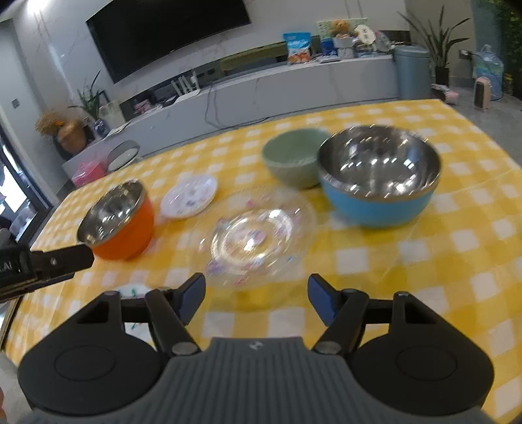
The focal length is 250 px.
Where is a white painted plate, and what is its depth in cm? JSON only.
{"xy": [194, 193], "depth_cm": 38.3}
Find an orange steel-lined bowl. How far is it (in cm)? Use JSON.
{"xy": [124, 234], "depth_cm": 27.5}
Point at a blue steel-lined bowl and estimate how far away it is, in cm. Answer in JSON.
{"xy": [379, 175], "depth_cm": 23.9}
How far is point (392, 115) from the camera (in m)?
0.398
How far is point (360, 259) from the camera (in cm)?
21.9
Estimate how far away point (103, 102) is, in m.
1.744
